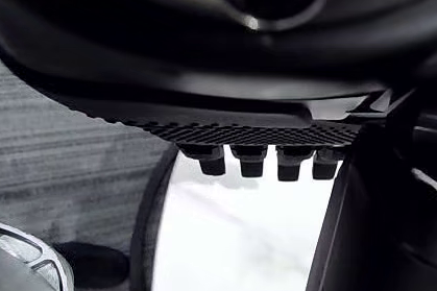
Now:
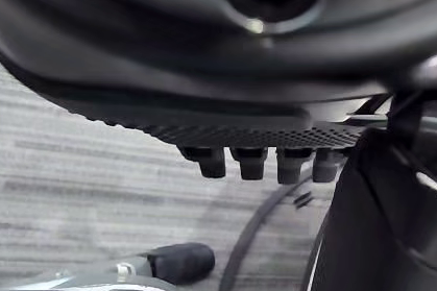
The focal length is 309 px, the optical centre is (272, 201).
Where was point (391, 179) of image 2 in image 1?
on the gripper
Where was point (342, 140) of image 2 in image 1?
on the gripper
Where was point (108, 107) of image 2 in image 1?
on the gripper
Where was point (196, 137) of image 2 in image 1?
on the gripper
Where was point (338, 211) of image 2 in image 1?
on the gripper
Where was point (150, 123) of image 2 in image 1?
on the gripper
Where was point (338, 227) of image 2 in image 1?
on the gripper
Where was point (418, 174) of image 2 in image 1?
on the gripper
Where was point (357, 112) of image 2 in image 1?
on the gripper
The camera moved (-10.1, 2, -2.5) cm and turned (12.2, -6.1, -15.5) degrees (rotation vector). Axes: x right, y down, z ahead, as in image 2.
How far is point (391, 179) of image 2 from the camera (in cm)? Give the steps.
Match in image 1: it moves with the camera, so can't triangulate
Estimated depth ≈ 5.1 cm
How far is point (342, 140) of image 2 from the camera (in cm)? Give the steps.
Match in image 1: it moves with the camera, so can't triangulate
Estimated depth ≈ 8.1 cm
